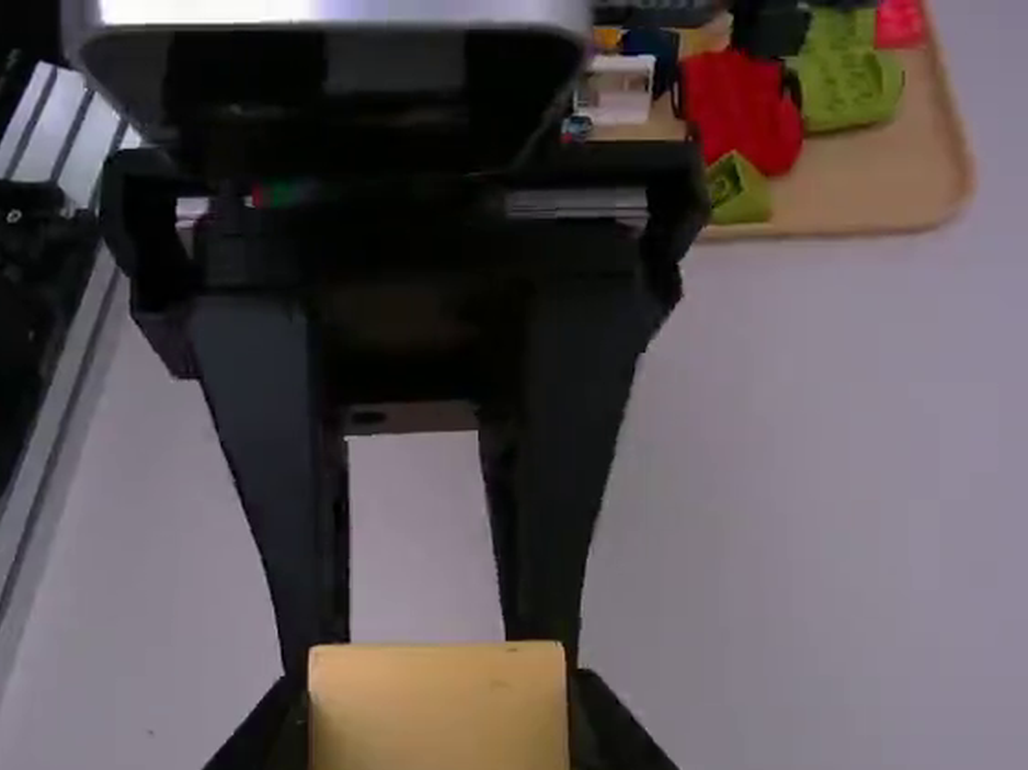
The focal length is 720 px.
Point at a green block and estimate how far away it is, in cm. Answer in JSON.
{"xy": [740, 192], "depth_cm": 40.2}
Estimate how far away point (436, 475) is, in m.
0.39
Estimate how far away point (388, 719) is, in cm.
8.7
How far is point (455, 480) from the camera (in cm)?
38.9
